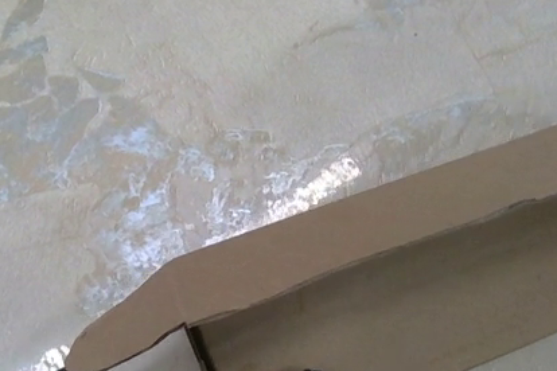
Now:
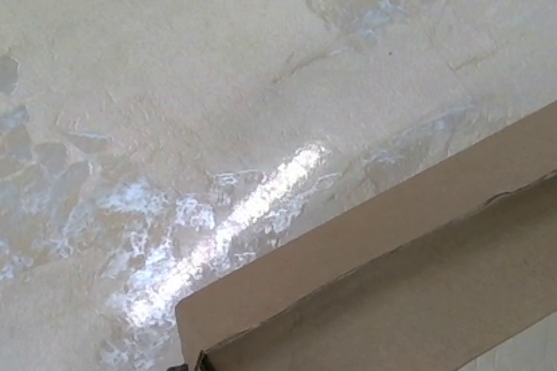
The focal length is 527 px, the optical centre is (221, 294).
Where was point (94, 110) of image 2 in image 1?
[112, 51]
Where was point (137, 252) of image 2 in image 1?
[133, 193]
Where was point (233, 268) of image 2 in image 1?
[226, 224]
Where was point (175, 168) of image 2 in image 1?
[183, 117]
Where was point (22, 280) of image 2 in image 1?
[16, 204]
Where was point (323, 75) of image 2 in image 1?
[344, 47]
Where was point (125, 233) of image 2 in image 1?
[124, 173]
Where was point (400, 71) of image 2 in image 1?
[423, 53]
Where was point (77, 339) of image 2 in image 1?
[60, 269]
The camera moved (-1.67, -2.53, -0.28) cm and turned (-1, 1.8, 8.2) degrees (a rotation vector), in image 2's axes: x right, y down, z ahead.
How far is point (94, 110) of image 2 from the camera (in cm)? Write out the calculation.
Match in image 1: (112, 51)
Lens distortion: small
Without the rotation = (112, 51) rotated by (1, -1.8, -8.2) degrees = (59, 57)
Shift in y = 57 - 110 = -53 px
Pixels from centre = 57 - 294 = -237 px
Depth = (focal length * move down - pixels from centre * move ahead) / shift = (527 * (-2.53) - (-237) * (-0.28)) / (-53) = (-1333.31 - 66.36) / (-53) = -1399.67 / (-53) = 26.4 cm
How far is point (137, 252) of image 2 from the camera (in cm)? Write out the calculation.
Match in image 1: (133, 193)
Lens distortion: small
Without the rotation = (133, 193) rotated by (1, -1.8, -8.2) degrees = (101, 198)
Shift in y = 198 - 252 = -54 px
Pixels from centre = 198 - 294 = -96 px
Depth = (focal length * move down - pixels from centre * move ahead) / shift = (527 * (-2.53) - (-96) * (-0.28)) / (-54) = (-1333.31 - 26.88) / (-54) = -1360.19 / (-54) = 25.2 cm
